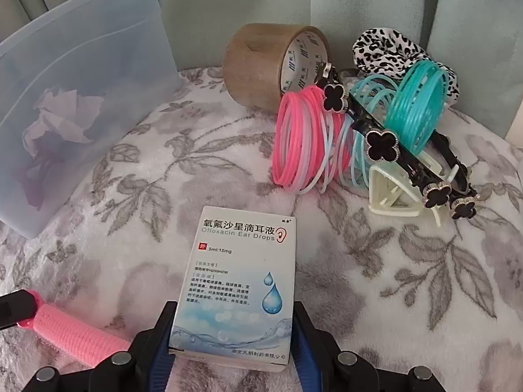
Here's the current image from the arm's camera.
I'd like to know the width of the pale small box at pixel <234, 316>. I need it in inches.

It measures about 1.9 inches.

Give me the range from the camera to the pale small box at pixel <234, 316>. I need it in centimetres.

10.3 centimetres, roughly.

